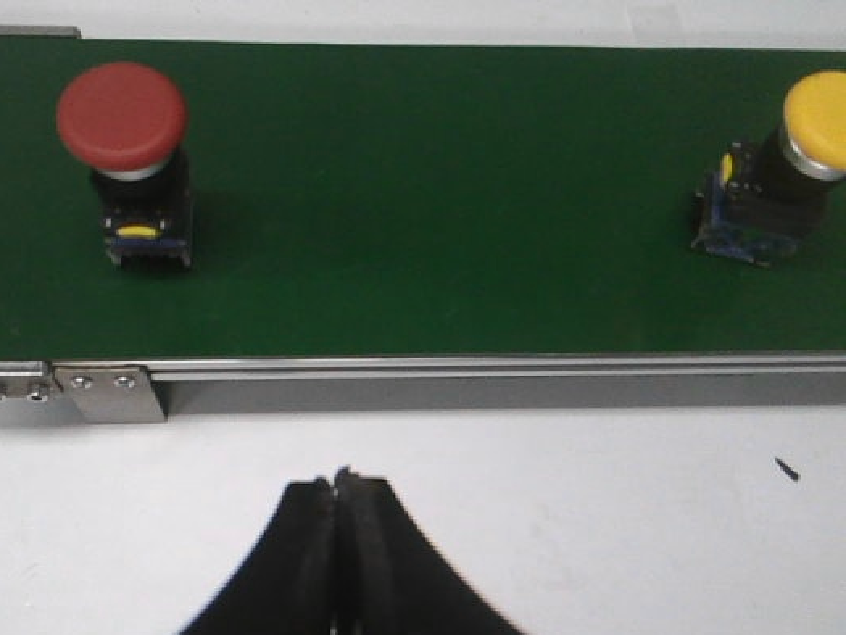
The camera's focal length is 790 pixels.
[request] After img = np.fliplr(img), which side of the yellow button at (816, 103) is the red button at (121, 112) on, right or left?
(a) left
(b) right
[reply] b
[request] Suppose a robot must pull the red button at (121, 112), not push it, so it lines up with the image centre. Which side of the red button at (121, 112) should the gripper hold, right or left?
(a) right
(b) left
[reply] a
